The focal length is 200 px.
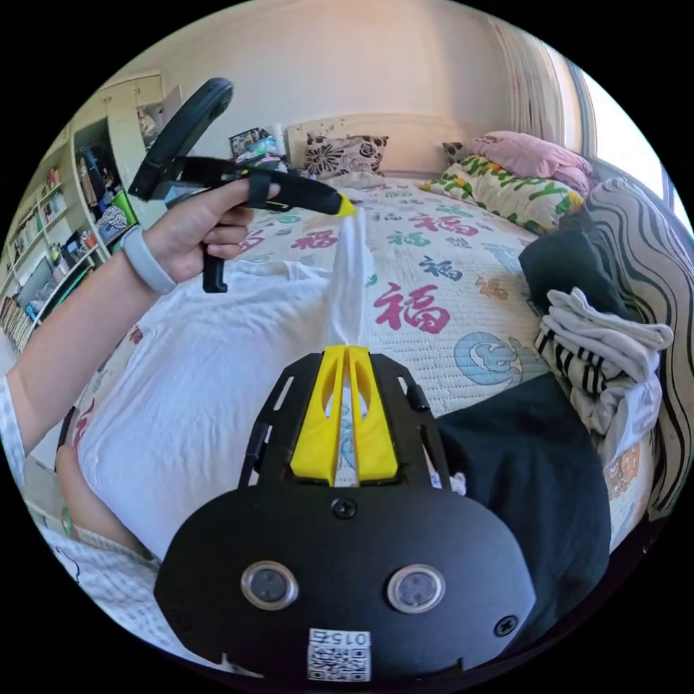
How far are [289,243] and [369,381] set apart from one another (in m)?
0.566

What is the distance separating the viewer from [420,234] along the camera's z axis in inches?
18.25

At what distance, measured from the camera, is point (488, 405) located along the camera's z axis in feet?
0.509

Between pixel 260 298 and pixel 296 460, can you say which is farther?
pixel 260 298

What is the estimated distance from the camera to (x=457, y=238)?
0.446 m

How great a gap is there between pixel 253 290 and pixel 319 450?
0.397 meters

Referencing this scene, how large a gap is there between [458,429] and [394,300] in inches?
8.74

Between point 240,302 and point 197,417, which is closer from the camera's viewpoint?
point 197,417

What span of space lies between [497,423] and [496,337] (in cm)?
15.6

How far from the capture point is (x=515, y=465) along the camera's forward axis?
0.118 m

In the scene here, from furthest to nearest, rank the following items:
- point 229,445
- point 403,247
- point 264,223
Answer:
point 264,223
point 403,247
point 229,445

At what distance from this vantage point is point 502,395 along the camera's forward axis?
15.9cm

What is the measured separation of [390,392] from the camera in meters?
0.085

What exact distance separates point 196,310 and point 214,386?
0.229m

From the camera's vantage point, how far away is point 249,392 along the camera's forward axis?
0.242 meters

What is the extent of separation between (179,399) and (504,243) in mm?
838

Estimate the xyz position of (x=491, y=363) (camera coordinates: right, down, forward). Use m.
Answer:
(0.184, 0.015, 0.222)

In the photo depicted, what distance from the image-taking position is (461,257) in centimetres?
38.1

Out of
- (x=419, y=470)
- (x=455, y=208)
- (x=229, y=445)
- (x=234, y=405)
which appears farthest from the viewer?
(x=455, y=208)

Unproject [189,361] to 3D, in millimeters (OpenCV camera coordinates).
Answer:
(-275, 18, 286)

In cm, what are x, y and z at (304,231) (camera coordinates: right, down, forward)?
(-13.8, -38.1, 57.4)

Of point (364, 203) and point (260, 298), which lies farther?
point (364, 203)

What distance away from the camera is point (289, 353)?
272 mm
